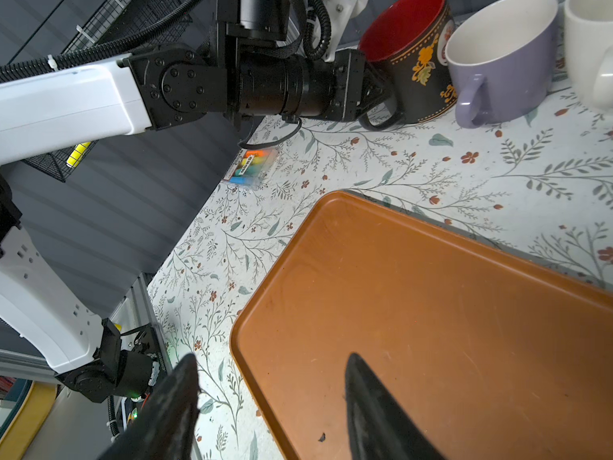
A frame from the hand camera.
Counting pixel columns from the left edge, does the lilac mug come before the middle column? no
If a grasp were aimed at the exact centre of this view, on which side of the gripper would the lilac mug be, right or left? right
